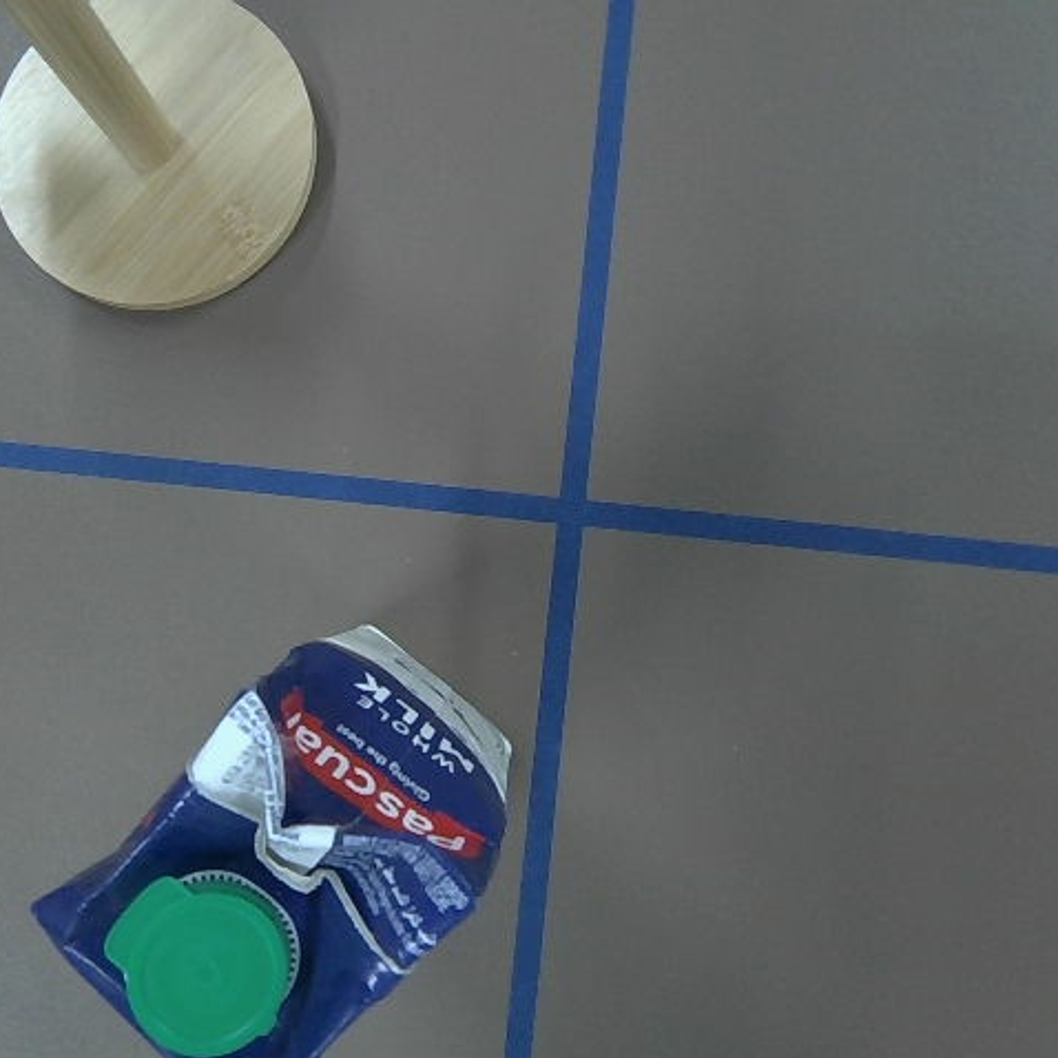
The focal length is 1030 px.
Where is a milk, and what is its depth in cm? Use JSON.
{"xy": [286, 875], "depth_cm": 20.1}
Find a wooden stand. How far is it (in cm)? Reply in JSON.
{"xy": [158, 156], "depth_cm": 38.4}
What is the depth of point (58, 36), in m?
0.301
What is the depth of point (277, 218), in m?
0.390
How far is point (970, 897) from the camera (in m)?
0.373
